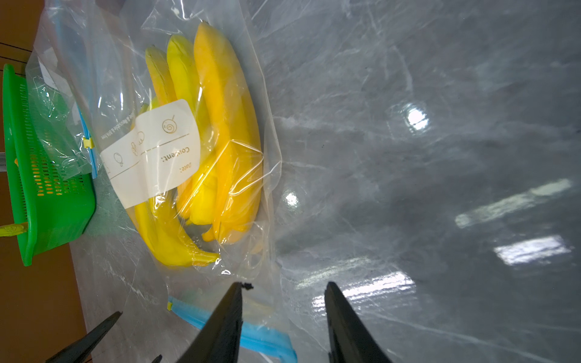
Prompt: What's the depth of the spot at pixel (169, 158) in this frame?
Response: Estimated at 6.1 in.

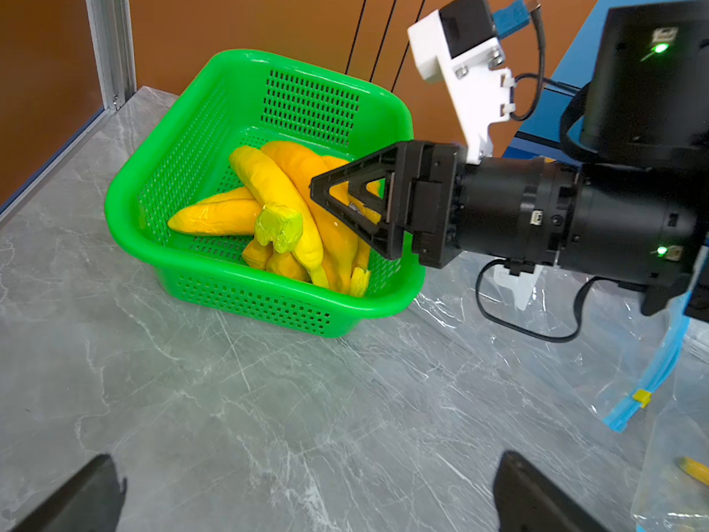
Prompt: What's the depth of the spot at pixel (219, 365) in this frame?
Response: Estimated at 12.8 in.

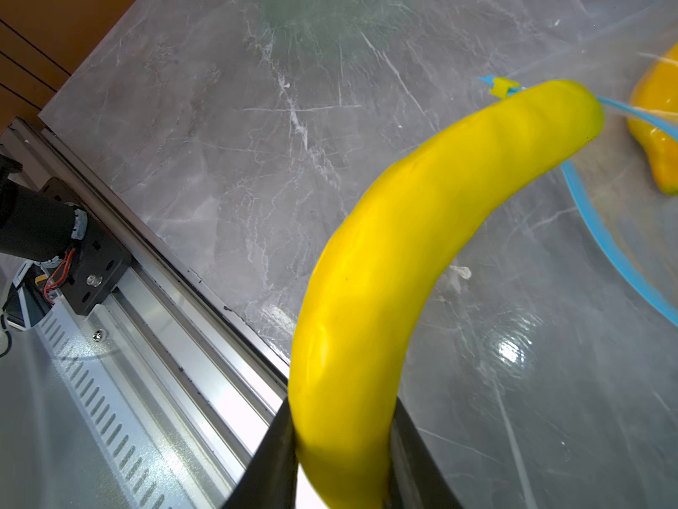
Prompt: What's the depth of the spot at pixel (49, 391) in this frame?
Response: Estimated at 10.6 in.

